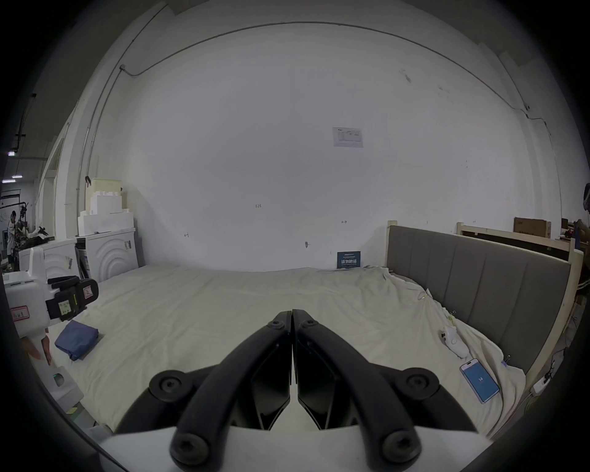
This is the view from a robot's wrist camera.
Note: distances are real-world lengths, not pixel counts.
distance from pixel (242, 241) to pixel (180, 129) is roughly 1186 millimetres
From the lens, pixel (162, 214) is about 1248 millimetres away.
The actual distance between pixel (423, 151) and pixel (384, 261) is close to 983 millimetres.
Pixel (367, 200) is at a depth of 1168 millimetres.
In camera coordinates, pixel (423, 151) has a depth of 1081 millimetres.
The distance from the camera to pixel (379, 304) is 625 millimetres.
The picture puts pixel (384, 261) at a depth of 1197 millimetres.
